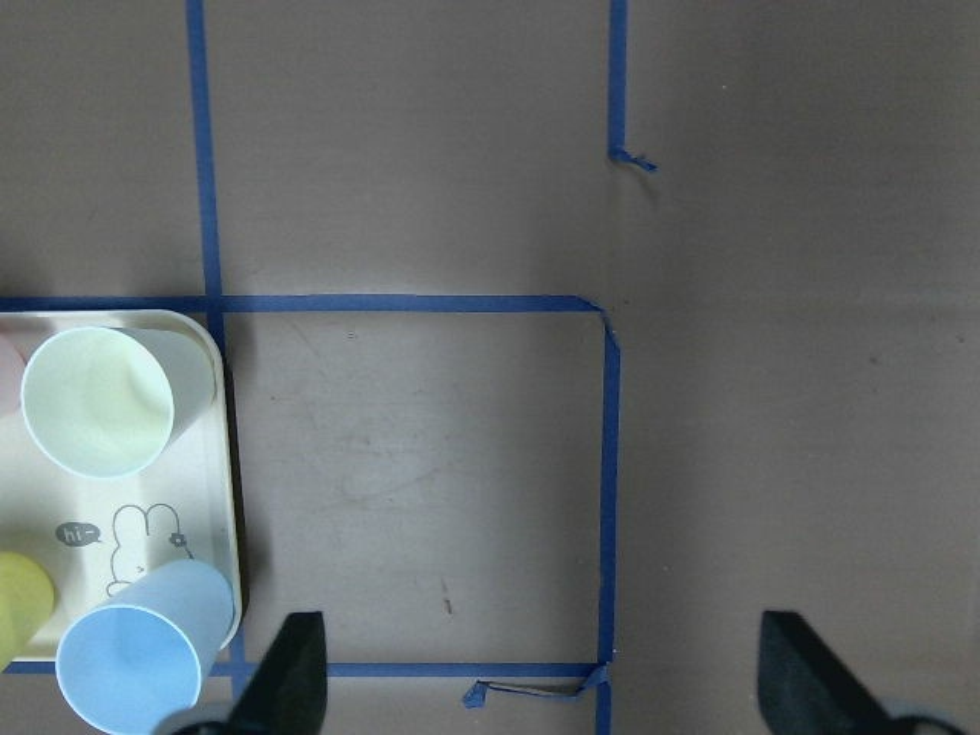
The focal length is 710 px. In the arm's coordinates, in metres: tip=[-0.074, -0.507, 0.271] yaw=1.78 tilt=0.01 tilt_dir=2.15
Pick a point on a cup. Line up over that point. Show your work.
Cup: at (133, 659)
Spot straight below the gripper: (514, 413)
Gap right in the picture ≈ -0.231 m
Gap up in the picture ≈ -0.140 m
Picture right, in the arm's axes = (cos(yaw), sin(yaw)) = (cos(1.78), sin(1.78)) = (-0.208, 0.978)
Picture up, in the arm's axes = (-sin(yaw), cos(yaw)) = (-0.978, -0.208)
Move = gap right × picture right + gap up × picture up = -0.231 × (-0.208, 0.978) + (-0.140) × (-0.978, -0.208) = (0.185, -0.197) m
Target = tip + move = (-0.074, -0.507) + (0.185, -0.197) = (0.111, -0.704) m
Distance to move = √(0.185² + (-0.197)²) = 0.270 m
Lined up already (within 0.02 m)? 0.270 ≥ 0.02, so no
